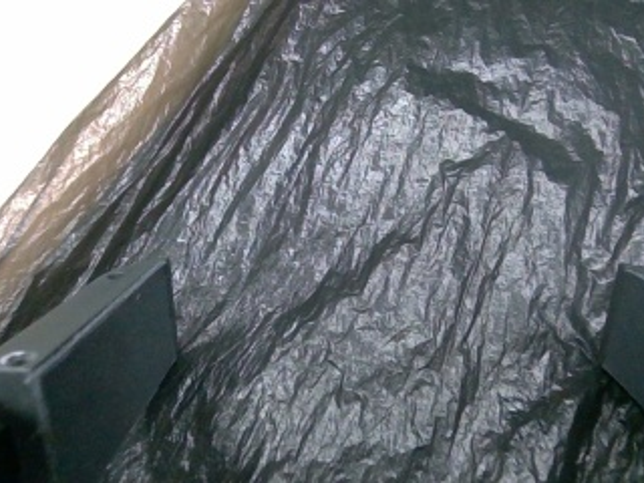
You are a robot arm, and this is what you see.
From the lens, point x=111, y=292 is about 72 mm away.
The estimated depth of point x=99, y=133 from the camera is 123 mm.
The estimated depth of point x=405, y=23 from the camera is 141 mm.
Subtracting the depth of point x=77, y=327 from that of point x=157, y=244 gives 34 mm.
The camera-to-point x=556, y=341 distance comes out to 96 mm.
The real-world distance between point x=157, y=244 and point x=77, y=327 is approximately 36 mm.
